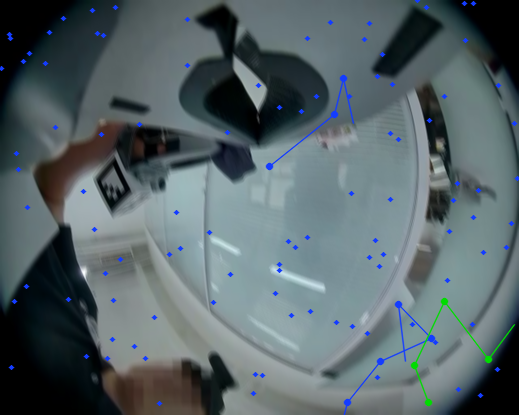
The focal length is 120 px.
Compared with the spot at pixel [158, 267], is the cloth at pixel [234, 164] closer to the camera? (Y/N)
Y

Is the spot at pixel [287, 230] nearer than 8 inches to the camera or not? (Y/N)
N

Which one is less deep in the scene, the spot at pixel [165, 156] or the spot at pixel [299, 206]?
the spot at pixel [165, 156]

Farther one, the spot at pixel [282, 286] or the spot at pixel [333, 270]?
the spot at pixel [282, 286]

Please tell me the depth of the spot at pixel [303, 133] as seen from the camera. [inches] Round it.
3 inches

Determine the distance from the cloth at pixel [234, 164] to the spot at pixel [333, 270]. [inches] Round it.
20 inches

